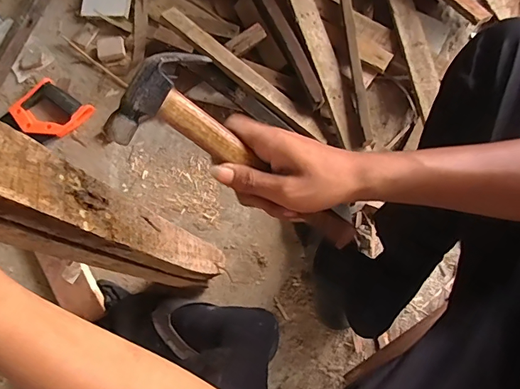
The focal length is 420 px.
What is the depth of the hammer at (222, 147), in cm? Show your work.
Edge pixels: (108, 117), (354, 231)
True size parallel to the image plane ≈ 23.6 cm
Size in the image = √((354 - 108)² + (231 - 117)²) = 271 px
Depth = focal length × true size / size in the image = 420 × 23.6 / 271 = 36.6 cm
